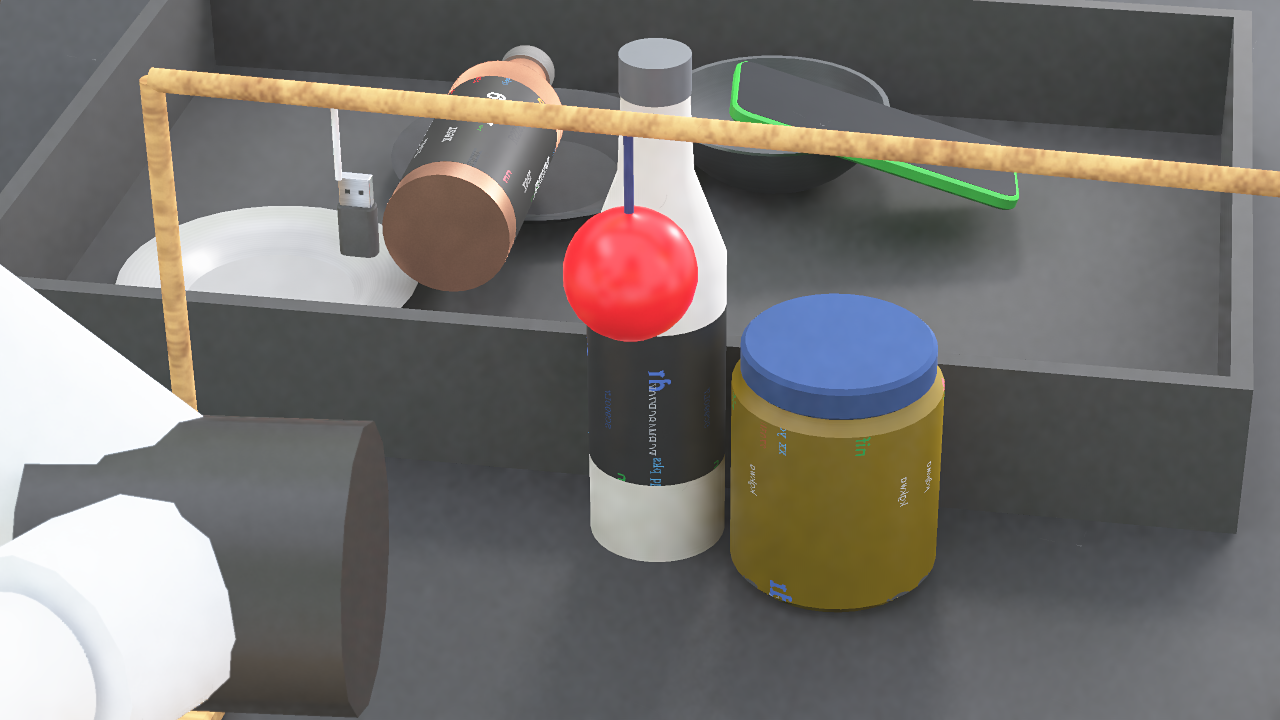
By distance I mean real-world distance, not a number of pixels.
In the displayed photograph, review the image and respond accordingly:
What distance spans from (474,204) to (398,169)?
6.06 inches

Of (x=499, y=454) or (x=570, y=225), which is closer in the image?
(x=499, y=454)

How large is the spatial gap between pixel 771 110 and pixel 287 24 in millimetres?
345

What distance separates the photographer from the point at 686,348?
4.059 feet

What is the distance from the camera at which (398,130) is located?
1.648 metres

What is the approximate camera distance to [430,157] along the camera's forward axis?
1440 mm

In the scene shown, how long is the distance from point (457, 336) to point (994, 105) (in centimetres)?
45.0

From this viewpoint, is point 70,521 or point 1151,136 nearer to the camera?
point 70,521

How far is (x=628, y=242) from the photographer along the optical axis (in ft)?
3.467

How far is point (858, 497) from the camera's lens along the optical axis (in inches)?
48.05

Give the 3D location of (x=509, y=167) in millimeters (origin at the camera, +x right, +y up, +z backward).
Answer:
(-64, 95, -1451)

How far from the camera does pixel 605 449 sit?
1272mm

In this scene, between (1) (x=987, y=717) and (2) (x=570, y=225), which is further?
(2) (x=570, y=225)

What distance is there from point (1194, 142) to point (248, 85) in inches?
28.17

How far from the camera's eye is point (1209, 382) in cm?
127.3

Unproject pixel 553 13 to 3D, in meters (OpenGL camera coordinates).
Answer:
(-0.049, 0.197, -1.668)

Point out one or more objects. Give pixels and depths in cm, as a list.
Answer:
- phone (860, 114): 153.3 cm
- jar (836, 452): 120.9 cm

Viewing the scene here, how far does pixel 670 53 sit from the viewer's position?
3.927 ft
